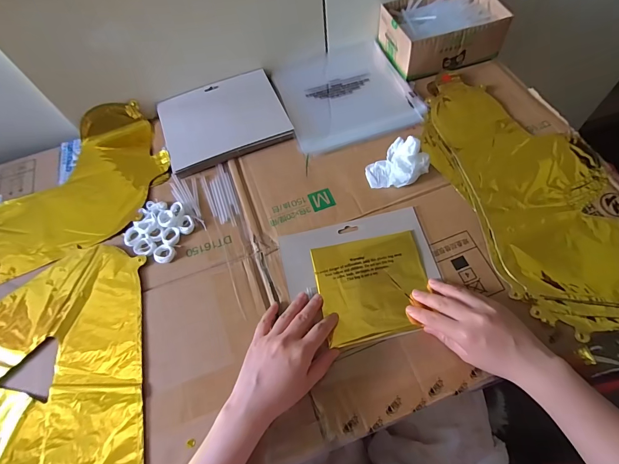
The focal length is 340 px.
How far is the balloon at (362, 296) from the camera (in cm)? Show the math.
Endpoints: (318, 293), (426, 272)
Real span ≈ 13.9 cm
Span in pixels = √((426 - 318)² + (293 - 272)²) = 110 px
Distance = focal length · real span / span in pixels = 340 · 13.9 / 110 = 43.0 cm
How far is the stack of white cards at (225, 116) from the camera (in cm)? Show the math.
Endpoints: (164, 145), (281, 102)
Real span ≈ 20.5 cm
Span in pixels = √((281 - 164)² + (145 - 102)²) = 125 px
Distance = focal length · real span / span in pixels = 340 · 20.5 / 125 = 55.8 cm
